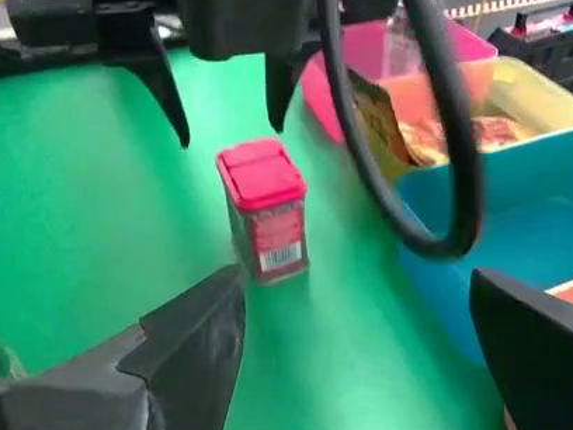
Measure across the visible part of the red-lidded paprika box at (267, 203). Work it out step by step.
Actual size ~ 9.9 cm
Edge pixels: (254, 141), (284, 277)
Size in the image = sqrt((284 - 254)**2 + (277 - 141)**2) = 139 px
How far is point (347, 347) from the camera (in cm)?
29.5
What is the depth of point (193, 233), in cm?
37.1
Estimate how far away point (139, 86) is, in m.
0.55
